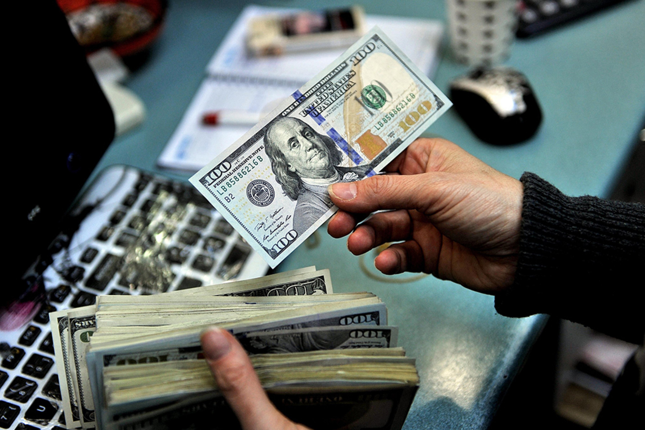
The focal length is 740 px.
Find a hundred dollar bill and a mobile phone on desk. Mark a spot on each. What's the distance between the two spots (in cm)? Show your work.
Hundred dollar bill: pixel (320, 145), depth ~ 53.0 cm
Mobile phone on desk: pixel (304, 31), depth ~ 71.1 cm
Difference in the image plane ~ 12.7 cm
Depth difference = 71.1 - 53.0 = 18.1 cm
Total distance = sqrt(difference in the image plane**2 + depth difference**2) = sqrt(12.7**2 + 18.1**2) = 22.1 cm
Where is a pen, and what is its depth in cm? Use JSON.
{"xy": [231, 118], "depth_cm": 66.1}
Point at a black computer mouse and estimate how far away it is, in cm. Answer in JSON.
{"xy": [497, 105], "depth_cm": 60.9}
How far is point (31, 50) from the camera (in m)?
0.522
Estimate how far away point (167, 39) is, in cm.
75.2
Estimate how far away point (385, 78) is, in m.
0.542
